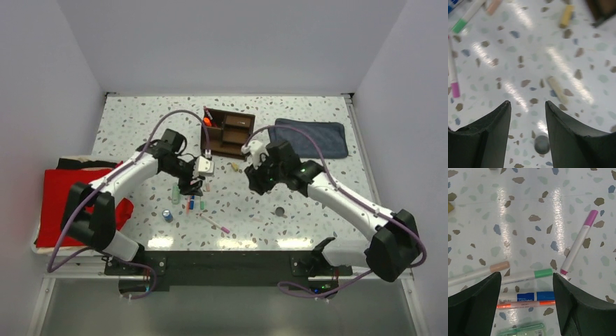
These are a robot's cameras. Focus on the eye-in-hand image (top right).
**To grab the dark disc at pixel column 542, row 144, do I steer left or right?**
Right.

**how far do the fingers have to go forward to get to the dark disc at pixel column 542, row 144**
0.5 centimetres.

